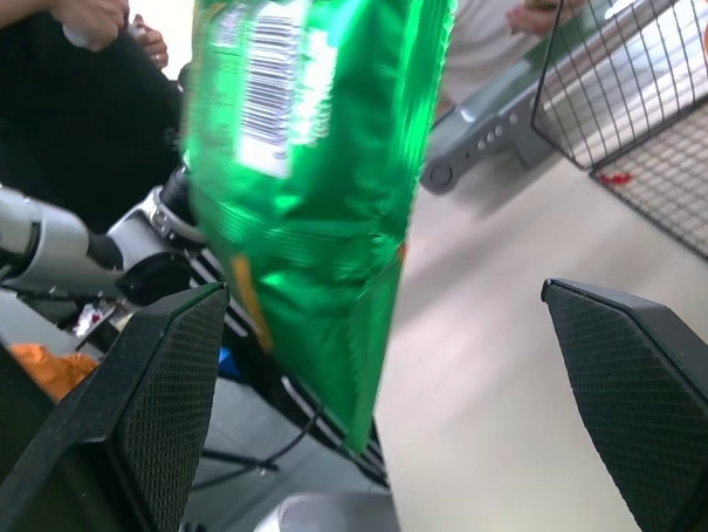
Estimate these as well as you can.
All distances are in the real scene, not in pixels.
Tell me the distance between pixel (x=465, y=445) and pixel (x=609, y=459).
Best guess: 218 mm.
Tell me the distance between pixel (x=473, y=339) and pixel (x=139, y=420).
Best guess: 312 mm.
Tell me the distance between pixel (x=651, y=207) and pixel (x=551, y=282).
Best guess: 295 mm.
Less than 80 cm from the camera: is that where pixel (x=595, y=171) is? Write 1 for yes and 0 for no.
1
